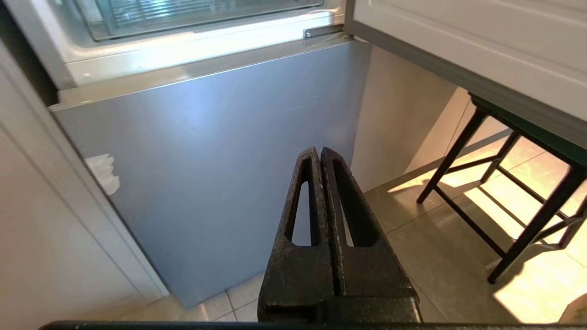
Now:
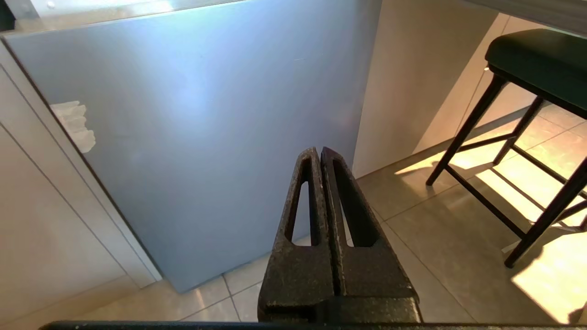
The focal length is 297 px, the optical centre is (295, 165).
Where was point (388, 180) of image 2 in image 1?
[381, 198]
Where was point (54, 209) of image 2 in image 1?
[77, 237]
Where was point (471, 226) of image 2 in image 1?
[457, 244]
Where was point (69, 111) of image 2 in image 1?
[99, 162]
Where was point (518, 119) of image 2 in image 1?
[503, 139]
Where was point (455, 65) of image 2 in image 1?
[442, 96]
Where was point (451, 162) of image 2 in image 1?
[441, 180]
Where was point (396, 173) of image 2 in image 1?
[389, 191]
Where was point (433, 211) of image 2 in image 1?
[423, 229]
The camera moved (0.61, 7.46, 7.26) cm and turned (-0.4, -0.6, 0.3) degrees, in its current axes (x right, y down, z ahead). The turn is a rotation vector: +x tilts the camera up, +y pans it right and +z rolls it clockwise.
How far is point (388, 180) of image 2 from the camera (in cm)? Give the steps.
Same point in image 1: (381, 198)
Lens distortion: small
With the camera's turn undone = (381, 198) rotated by (0.4, 0.6, -0.3) degrees = (384, 196)
Parallax in y = 196 - 180 = 16 px
Pixels from centre = 196 - 165 = 31 px
Depth = (focal length * move down - pixels from centre * move ahead) / parallax = (297 * 7.46 - 31 * 7.26) / 16 = (2215.62 - 225.06) / 16 = 1990.56 / 16 = 124.4 cm
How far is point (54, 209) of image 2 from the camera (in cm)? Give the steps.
Same point in image 1: (77, 237)
Lens distortion: small
With the camera's turn undone = (77, 237) rotated by (0.4, 0.6, -0.3) degrees = (82, 235)
Parallax in x = 82 - 54 = 28 px
Pixels from centre = 82 - 295 = -213 px
Depth = (focal length * move right - pixels from centre * move ahead) / parallax = (297 * 0.61 - (-213) * 7.26) / 28 = (181.17 - (-1546.38)) / 28 = 1727.55 / 28 = 61.7 cm
